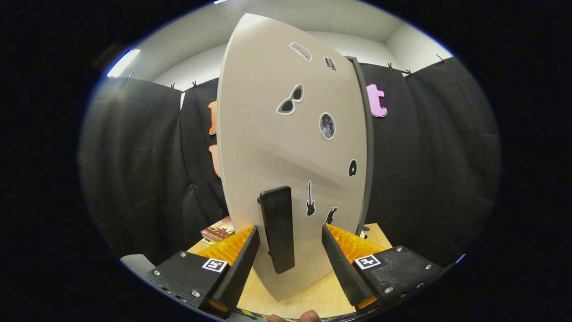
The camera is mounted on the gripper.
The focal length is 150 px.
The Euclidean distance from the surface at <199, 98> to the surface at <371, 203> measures 1742 millimetres.
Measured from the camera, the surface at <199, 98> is 1032 millimetres away.
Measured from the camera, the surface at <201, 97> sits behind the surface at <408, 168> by 263 millimetres.
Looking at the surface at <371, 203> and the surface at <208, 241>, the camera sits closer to the surface at <208, 241>.
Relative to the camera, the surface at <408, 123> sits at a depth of 718 millimetres.
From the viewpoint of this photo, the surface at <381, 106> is 757 millimetres away.
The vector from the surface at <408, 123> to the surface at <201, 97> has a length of 1714 millimetres.
